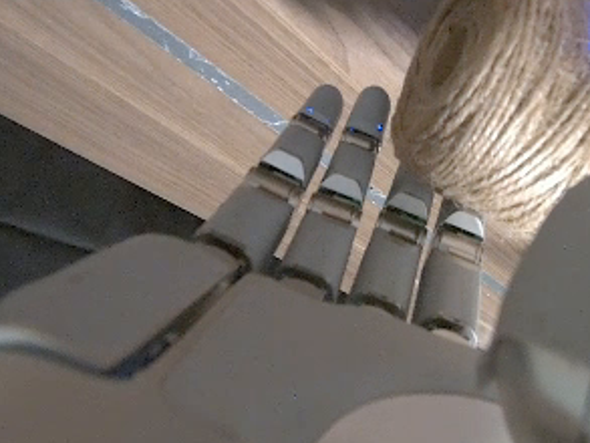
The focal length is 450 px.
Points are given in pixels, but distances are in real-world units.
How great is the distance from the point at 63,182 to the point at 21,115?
0.062 meters

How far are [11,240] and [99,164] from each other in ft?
0.307

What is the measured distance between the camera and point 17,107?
42.9cm

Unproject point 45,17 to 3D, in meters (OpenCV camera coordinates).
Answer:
(-0.133, -0.106, 0.287)

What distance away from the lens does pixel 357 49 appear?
20.8 centimetres

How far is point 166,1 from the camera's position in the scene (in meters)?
0.233

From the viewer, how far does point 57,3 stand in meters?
0.270

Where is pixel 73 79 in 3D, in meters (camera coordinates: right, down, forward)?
(-0.143, -0.090, 0.344)

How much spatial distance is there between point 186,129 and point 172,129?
1.5cm

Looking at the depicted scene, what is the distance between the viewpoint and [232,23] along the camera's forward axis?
0.746 ft

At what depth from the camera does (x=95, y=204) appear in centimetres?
48.8

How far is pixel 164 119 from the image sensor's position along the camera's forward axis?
0.352 m

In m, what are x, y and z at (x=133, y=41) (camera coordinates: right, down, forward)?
(-0.085, -0.094, 0.276)

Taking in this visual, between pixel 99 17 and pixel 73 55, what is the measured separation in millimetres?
59

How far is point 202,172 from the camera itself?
0.418 meters

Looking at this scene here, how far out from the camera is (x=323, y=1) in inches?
7.49

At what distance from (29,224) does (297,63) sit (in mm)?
325
